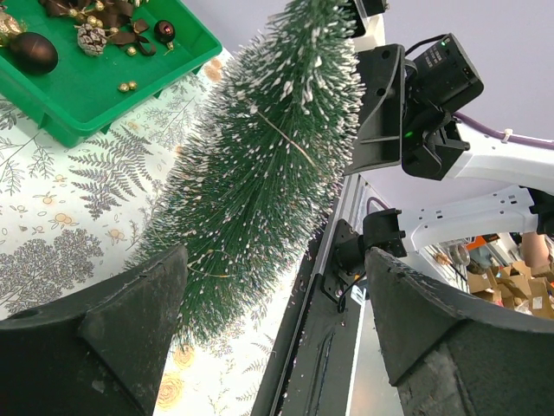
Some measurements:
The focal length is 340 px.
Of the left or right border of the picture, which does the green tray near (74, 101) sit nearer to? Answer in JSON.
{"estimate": "left"}
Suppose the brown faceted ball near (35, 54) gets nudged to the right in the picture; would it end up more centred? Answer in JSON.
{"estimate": "yes"}
